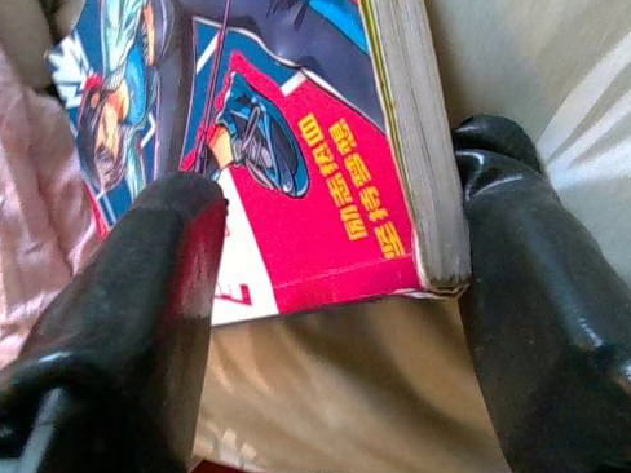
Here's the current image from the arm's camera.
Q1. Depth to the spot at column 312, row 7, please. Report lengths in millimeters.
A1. roughly 95 mm

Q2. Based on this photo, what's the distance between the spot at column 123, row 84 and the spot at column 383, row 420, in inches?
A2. roughly 6.1 in

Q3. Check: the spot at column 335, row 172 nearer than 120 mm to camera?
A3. yes

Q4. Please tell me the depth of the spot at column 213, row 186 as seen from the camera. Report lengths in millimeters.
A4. roughly 94 mm

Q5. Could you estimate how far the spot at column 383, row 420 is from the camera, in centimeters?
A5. roughly 14.0 cm

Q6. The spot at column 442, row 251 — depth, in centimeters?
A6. roughly 7.9 cm

